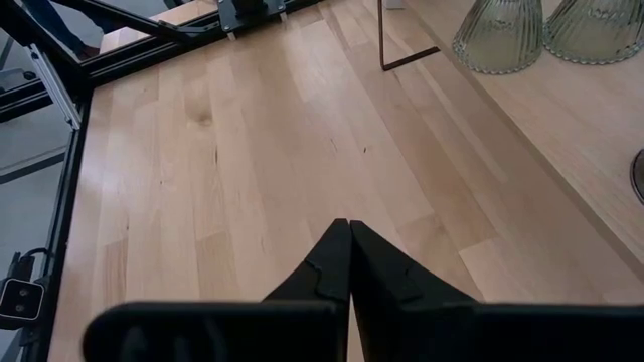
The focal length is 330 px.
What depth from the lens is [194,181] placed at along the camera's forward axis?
460 mm

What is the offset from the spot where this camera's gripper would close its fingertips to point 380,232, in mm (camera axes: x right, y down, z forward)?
(59, 41, 255)

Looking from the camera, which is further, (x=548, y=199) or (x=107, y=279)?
(x=107, y=279)

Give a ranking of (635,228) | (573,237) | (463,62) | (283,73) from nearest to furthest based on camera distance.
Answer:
1. (635,228)
2. (463,62)
3. (573,237)
4. (283,73)

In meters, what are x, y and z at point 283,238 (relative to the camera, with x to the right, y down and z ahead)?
(-0.042, 0.070, 0.385)

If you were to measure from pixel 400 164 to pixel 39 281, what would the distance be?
1.579 ft

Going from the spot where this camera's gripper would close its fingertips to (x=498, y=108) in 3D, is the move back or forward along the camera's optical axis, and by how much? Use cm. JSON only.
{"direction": "forward", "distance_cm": 13.9}

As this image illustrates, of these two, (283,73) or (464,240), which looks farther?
(283,73)

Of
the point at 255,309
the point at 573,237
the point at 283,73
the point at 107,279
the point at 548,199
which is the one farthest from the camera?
the point at 283,73

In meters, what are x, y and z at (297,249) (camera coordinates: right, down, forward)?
(-0.025, 0.080, 0.374)

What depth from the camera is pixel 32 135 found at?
60.1cm

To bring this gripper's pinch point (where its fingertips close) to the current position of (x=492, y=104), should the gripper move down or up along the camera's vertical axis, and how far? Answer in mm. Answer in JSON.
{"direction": "up", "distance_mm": 78}

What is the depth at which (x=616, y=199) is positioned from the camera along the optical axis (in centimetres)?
19.2

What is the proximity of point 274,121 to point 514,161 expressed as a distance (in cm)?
32.2

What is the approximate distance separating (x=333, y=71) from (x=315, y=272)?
0.49 meters

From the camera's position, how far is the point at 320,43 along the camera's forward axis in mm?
561

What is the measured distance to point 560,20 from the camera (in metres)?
0.25

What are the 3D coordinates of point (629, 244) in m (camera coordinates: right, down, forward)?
(0.172, 0.036, 0.179)

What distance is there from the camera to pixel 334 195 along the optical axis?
1.315 feet

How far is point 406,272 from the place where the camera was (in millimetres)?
70

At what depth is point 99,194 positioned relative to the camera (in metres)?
0.49

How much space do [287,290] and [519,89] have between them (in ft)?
0.86

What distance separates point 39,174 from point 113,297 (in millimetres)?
303

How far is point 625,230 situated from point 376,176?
24.5cm

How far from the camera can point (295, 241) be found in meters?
0.38

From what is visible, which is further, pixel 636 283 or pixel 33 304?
pixel 33 304

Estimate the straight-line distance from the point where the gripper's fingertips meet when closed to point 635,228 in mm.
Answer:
183
